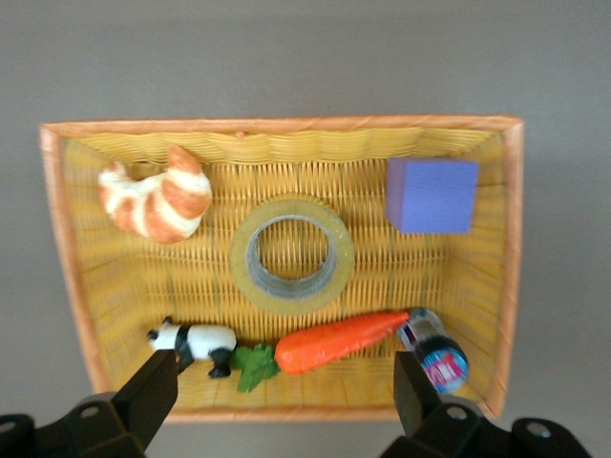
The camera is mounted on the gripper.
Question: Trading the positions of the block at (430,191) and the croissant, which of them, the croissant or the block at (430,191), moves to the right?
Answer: the croissant

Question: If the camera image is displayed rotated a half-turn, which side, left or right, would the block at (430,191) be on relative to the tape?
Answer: left

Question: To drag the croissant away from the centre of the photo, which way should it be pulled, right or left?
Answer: left

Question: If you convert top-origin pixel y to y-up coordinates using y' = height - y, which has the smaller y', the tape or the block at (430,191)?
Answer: the tape

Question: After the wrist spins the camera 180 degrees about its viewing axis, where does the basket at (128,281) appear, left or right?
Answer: right

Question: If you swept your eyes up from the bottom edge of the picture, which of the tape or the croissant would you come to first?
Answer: the tape

